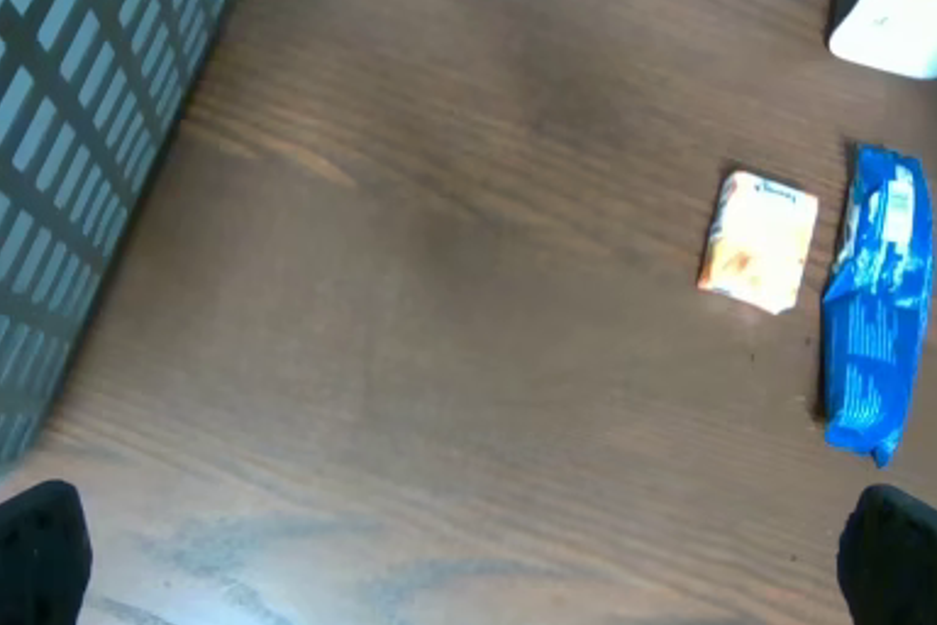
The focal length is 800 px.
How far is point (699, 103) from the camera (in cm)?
52.0
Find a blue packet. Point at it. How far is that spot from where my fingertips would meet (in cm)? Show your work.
Where the fingertips would meet: pixel (450, 527), depth ≈ 9.5 cm
Blue packet: pixel (884, 267), depth ≈ 47.3 cm
Ahead = object depth - fingertip depth = 47.3 - 9.5 = 37.8 cm
Right of the fingertips ≈ 25.6 cm
Down from the fingertips ≈ -2.2 cm
Total distance = sqrt(ahead^2 + right^2 + down^2) = sqrt(37.8^2 + 25.6^2 + (-2.2)^2) = 45.7 cm
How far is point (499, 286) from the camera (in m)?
0.474
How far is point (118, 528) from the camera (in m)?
0.417
